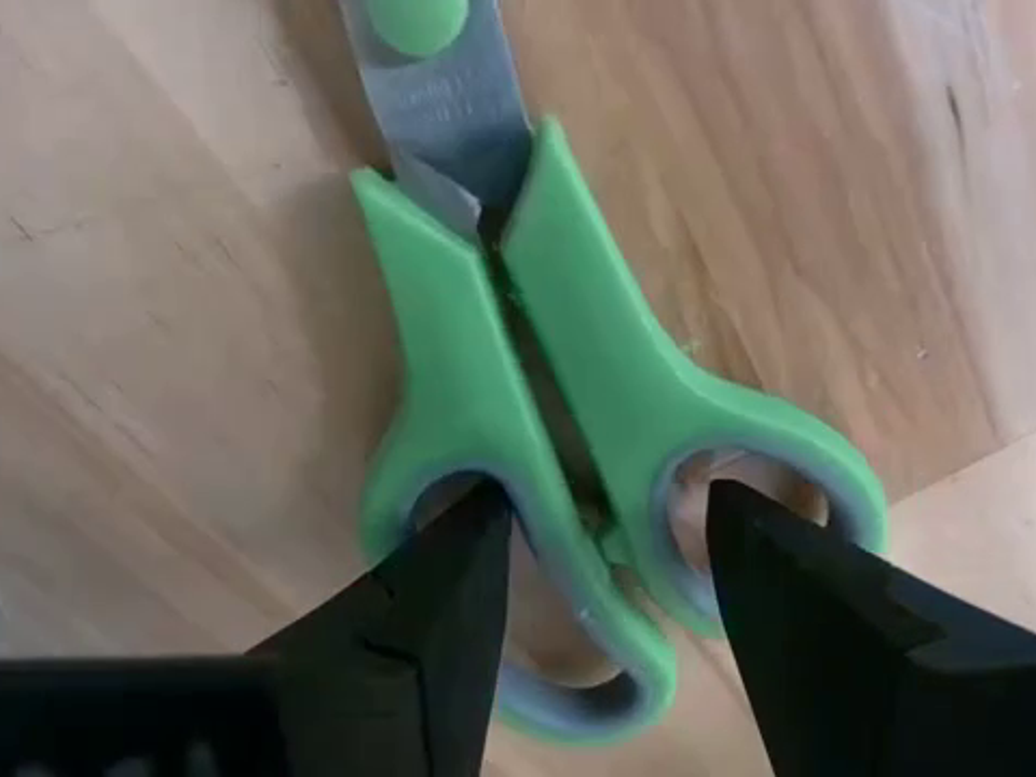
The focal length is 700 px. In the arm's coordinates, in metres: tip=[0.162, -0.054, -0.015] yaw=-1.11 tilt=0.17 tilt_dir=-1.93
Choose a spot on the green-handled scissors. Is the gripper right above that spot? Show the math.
Green-handled scissors: at (486, 165)
Spot straight below the gripper: (618, 511)
Gap right in the image ≈ -0.019 m
Gap up in the image ≈ 0.052 m
Image right, in the arm's axes = (cos(yaw), sin(yaw)) = (cos(-1.11), sin(-1.11)) = (0.445, -0.896)
Image up, in the arm's axes = (-sin(yaw), cos(yaw)) = (0.896, 0.445)
Move = gap right × image right + gap up × image up = -0.019 × (0.445, -0.896) + 0.052 × (0.896, 0.445) = (0.038, 0.040) m
New position = tip + move = (0.162, -0.054) + (0.038, 0.040) = (0.200, -0.014) m
Distance to move = √(0.038² + 0.040²) = 0.055 m
Lined up (within 0.02 m)? 0.055 ≥ 0.02, so no
